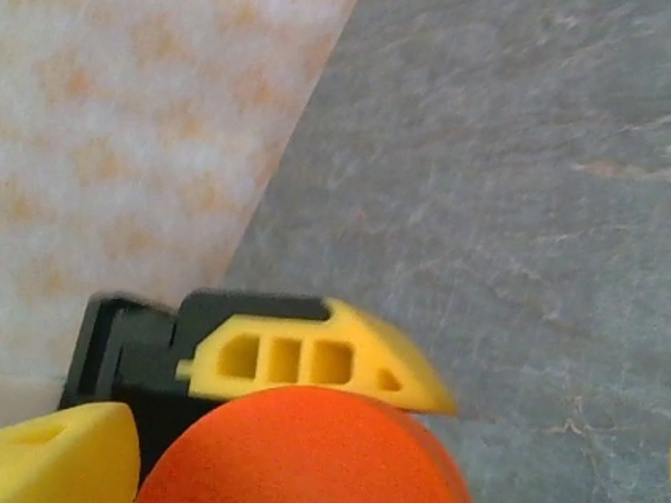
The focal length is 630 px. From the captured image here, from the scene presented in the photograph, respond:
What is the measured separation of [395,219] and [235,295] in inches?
15.10

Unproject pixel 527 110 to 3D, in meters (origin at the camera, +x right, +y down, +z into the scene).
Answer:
(0.144, -0.105, 0.455)

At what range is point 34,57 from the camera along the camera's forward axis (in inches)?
24.59

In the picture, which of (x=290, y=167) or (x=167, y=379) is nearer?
(x=167, y=379)

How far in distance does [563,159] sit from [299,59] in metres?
0.423

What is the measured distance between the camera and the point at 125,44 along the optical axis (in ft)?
2.155

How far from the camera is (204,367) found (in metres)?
0.161

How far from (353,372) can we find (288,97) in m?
0.646

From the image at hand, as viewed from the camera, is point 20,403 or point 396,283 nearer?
point 20,403

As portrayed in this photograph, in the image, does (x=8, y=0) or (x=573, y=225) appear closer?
(x=573, y=225)

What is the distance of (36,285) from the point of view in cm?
72.2

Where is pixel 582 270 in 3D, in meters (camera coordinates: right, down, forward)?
(0.158, 0.013, 0.391)

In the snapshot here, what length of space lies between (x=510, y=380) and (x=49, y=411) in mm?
307

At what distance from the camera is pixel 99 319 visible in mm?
185

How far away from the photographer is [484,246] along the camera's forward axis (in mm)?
457

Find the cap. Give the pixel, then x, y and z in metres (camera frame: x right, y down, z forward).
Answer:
[293, 494], at (-0.006, 0.034, 0.092)

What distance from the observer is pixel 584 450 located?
0.365 metres

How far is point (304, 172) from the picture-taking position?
668 millimetres
